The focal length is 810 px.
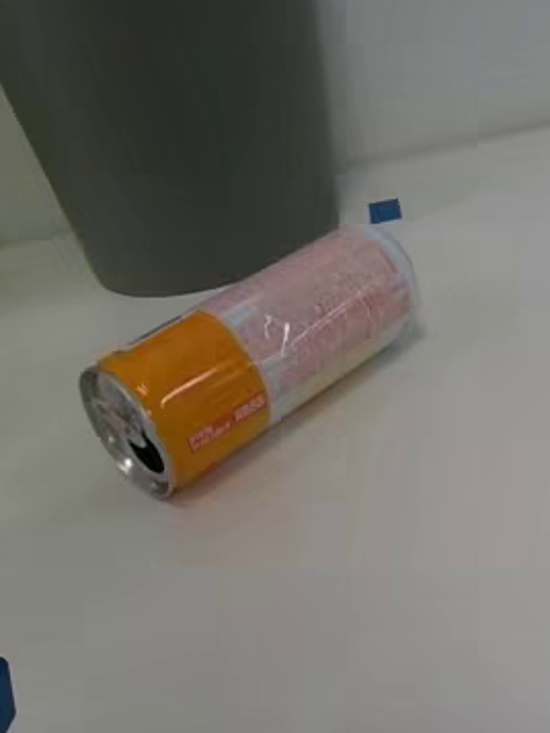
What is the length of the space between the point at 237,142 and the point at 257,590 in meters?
0.26

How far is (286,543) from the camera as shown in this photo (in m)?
0.25

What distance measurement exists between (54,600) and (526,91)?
1.589 ft

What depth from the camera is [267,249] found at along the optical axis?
1.485 ft

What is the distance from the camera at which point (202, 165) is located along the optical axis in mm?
420

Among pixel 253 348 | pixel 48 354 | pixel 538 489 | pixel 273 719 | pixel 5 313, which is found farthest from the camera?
pixel 5 313

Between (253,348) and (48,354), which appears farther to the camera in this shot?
(48,354)

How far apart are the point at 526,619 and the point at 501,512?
0.143ft

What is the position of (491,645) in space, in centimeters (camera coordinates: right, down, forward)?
(5.5, 7.1, 19.7)

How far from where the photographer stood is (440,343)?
341 mm

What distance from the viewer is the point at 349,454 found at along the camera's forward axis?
28.5cm

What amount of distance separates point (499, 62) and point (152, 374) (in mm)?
414

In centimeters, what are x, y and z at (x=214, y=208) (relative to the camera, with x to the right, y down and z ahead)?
(-3.1, -8.2, 43.2)

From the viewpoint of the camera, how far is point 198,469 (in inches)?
10.77

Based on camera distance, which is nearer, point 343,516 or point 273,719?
point 273,719

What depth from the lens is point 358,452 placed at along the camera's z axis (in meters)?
0.28

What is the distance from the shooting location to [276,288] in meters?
0.30

